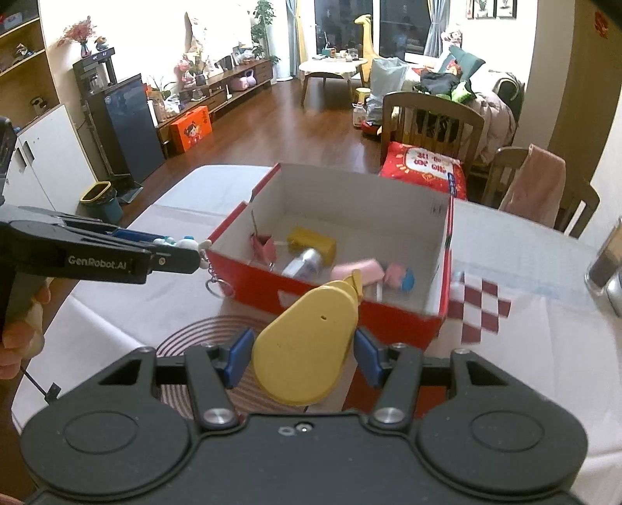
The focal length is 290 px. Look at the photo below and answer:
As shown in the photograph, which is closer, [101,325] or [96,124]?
[101,325]

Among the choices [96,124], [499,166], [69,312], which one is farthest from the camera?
[96,124]

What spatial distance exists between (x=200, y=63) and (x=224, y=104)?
597 millimetres

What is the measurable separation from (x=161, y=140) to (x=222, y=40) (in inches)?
69.06

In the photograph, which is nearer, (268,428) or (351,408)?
(268,428)

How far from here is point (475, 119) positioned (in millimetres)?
926

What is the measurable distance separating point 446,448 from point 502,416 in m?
0.018

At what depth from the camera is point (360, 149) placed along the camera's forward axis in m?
2.226

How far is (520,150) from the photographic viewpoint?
0.675 metres

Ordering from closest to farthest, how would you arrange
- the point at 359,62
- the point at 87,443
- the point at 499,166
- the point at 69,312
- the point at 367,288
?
the point at 87,443 < the point at 367,288 < the point at 69,312 < the point at 499,166 < the point at 359,62

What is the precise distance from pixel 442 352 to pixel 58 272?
0.377 meters

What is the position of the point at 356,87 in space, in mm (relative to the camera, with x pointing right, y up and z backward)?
(657, 2276, -3170)

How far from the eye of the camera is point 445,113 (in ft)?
3.288

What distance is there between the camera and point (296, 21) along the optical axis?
3.321 metres

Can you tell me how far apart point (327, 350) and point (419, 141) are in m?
1.771

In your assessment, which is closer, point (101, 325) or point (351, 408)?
point (351, 408)

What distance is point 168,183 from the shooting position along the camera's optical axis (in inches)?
81.16

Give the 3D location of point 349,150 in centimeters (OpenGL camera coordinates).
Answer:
(36.0, 92.7, -221.3)

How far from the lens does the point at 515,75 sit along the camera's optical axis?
1260mm

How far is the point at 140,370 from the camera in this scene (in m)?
0.071

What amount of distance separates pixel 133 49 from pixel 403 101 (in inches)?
97.88

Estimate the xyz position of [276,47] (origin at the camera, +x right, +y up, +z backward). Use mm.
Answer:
(-449, 3396, -3587)

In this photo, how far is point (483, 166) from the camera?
5.284 ft
